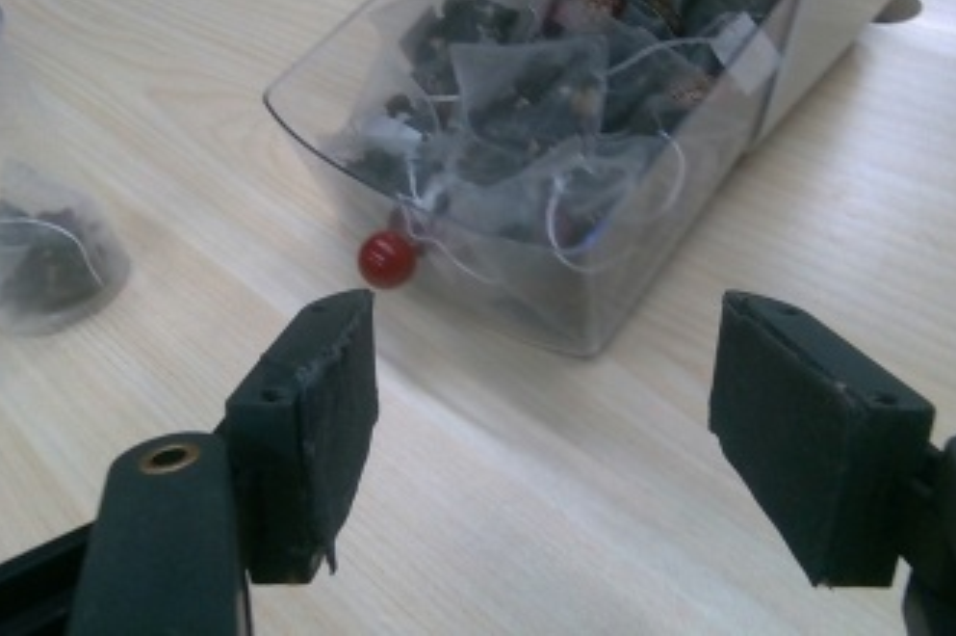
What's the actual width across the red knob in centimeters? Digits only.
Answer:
1.7
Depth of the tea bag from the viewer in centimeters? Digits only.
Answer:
20.4
